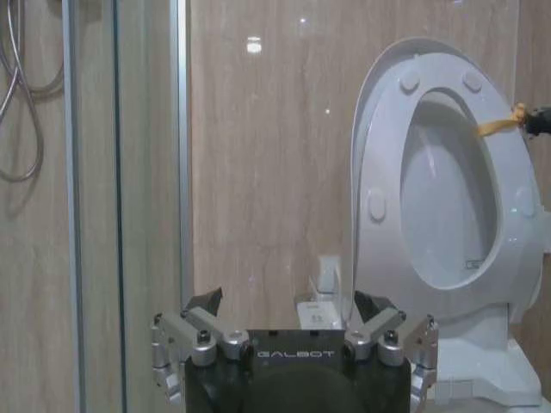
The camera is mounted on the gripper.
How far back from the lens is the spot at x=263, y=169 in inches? 34.7 inches
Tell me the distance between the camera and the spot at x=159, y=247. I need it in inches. 29.2 inches
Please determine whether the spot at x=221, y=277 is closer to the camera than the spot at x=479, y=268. no
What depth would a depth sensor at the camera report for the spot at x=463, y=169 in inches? 24.8 inches
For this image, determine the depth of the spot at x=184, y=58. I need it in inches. 32.9 inches
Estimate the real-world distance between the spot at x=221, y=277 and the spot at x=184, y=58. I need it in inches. 19.8 inches
